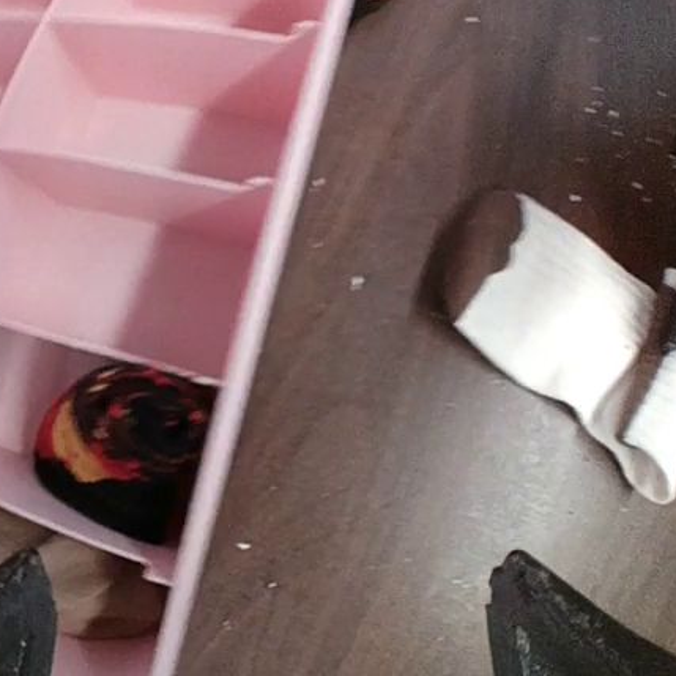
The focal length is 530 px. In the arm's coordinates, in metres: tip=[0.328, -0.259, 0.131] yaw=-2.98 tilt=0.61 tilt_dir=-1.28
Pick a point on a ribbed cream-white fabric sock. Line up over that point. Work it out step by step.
Ribbed cream-white fabric sock: at (563, 320)
Going straight down, the gripper lands at: (299, 492)
Error right in the image ≈ 0.119 m
Error up in the image ≈ 0.071 m
Image right, in the arm's axes = (cos(yaw), sin(yaw)) = (cos(-2.98), sin(-2.98)) = (-0.987, -0.161)
Image up, in the arm's axes = (-sin(yaw), cos(yaw)) = (0.161, -0.987)
Move = error right × image right + error up × image up = 0.119 × (-0.987, -0.161) + 0.071 × (0.161, -0.987) = (-0.106, -0.089) m
Target = tip + move = (0.328, -0.259) + (-0.106, -0.089) = (0.222, -0.348) m
Length of the move = √((-0.106)² + (-0.089)²) = 0.138 m
Lined up to begin with (within 0.02 m)? 0.138 ≥ 0.02, so no
